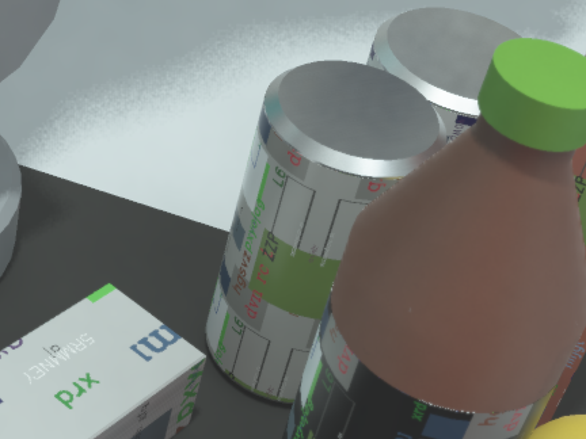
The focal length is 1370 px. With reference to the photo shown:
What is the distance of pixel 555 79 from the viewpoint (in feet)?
1.108

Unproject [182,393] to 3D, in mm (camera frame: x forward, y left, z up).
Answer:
(491, 40, -63)

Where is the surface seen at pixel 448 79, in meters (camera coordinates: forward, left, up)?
(0.530, -0.060, 0.054)

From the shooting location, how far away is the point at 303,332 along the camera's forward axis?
50.4 centimetres

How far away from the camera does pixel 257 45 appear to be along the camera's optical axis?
72.6 centimetres

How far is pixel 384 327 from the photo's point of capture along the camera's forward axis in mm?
362

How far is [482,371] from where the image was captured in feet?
1.174

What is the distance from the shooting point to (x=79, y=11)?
71.3 centimetres

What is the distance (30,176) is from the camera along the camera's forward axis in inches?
23.73

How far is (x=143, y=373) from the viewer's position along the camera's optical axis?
0.476m

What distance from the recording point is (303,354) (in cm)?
51.1
